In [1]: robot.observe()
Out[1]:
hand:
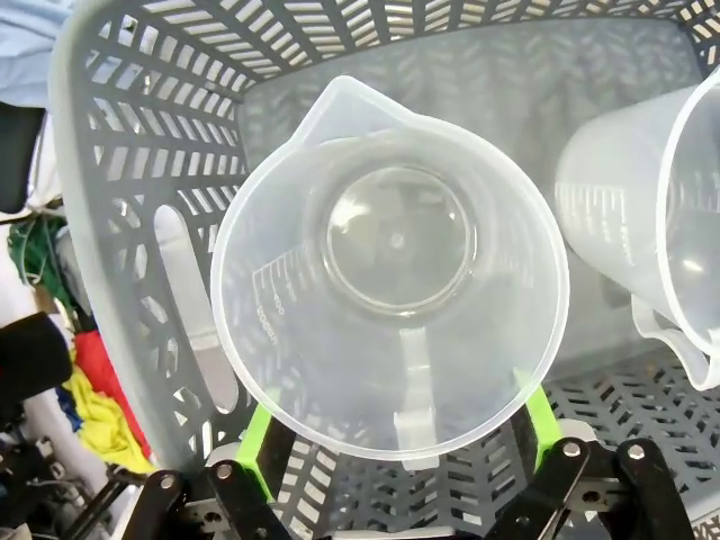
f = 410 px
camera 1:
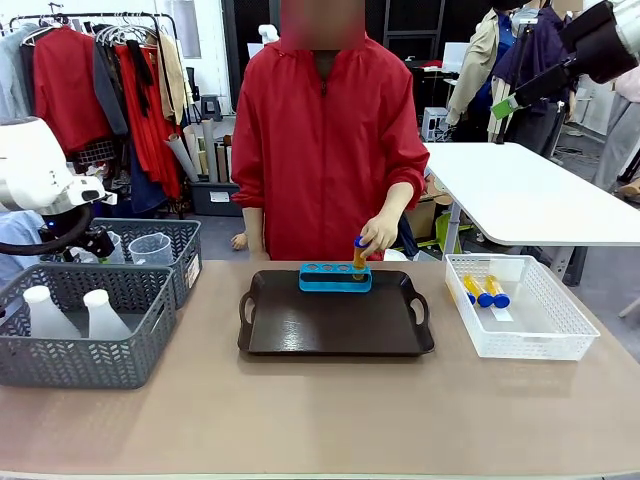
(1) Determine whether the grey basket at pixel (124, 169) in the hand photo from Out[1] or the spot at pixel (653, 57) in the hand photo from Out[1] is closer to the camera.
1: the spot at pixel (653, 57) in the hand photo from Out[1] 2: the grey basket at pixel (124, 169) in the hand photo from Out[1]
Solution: 2: the grey basket at pixel (124, 169) in the hand photo from Out[1]
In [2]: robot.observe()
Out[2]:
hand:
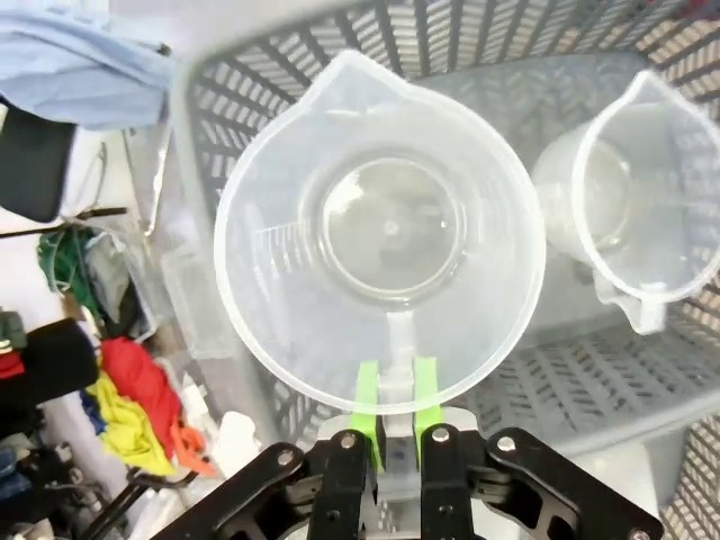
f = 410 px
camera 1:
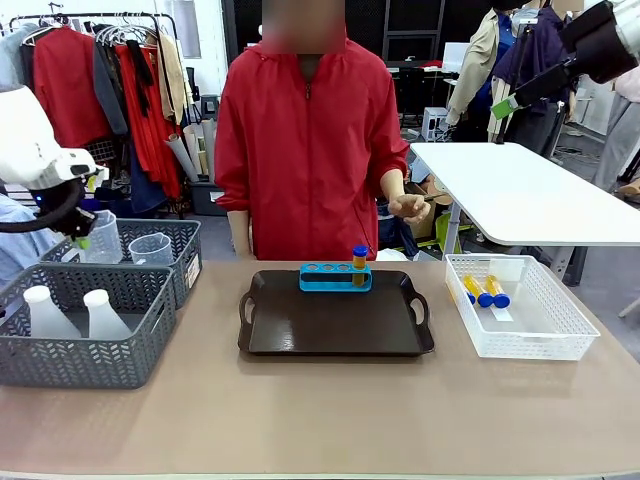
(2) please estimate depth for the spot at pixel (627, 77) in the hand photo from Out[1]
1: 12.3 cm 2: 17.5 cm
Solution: 2: 17.5 cm
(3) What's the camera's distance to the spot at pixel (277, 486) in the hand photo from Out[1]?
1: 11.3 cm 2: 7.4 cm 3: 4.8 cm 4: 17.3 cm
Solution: 1: 11.3 cm
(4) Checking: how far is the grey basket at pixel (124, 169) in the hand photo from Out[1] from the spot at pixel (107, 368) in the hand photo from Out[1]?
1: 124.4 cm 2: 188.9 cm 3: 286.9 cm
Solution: 1: 124.4 cm
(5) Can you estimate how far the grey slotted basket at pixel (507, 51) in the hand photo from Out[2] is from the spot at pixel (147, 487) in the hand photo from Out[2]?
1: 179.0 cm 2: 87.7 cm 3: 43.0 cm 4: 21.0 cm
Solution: 1: 179.0 cm
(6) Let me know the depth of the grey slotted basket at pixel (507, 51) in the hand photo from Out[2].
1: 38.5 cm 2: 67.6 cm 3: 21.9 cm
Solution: 3: 21.9 cm
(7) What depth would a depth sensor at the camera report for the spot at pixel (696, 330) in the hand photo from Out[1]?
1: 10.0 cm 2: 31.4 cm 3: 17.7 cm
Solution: 1: 10.0 cm
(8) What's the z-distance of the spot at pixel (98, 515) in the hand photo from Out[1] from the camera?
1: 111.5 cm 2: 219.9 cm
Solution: 1: 111.5 cm
